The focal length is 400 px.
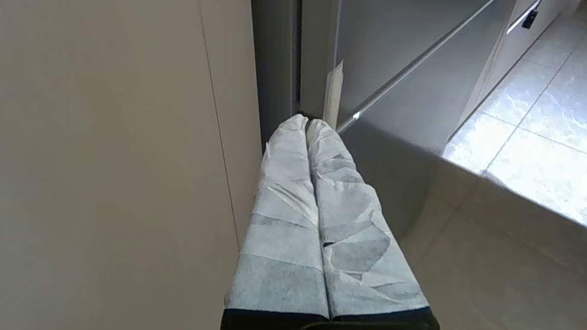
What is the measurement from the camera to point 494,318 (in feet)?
3.589

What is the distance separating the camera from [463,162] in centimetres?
142.5

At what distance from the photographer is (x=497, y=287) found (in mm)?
1145

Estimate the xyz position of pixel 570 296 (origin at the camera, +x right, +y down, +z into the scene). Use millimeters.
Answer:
(756, 359, 1127)

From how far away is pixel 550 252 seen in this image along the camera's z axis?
1.208 meters

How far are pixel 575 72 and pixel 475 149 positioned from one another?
2.263 feet

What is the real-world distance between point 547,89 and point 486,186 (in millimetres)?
620

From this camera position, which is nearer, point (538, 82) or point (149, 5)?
point (149, 5)

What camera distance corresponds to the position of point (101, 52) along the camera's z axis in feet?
1.041

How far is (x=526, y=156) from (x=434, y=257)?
0.557 m

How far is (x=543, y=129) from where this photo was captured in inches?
59.59

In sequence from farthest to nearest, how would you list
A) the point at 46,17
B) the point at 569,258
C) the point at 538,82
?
the point at 538,82 → the point at 569,258 → the point at 46,17

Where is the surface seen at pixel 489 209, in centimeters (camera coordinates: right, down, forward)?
(62.7, 14.1, 130.2)

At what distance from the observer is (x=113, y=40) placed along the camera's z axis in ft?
1.038

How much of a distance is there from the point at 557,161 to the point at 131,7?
1531 mm

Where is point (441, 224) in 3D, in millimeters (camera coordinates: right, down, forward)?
(462, 187, 1271)

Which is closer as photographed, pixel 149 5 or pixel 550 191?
pixel 149 5

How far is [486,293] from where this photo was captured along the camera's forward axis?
113.5cm

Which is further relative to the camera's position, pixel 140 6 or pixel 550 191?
pixel 550 191

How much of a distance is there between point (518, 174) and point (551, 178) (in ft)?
0.342

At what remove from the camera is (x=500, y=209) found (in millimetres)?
1302

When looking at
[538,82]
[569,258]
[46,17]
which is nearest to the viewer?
[46,17]

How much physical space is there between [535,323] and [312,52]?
1.052 metres
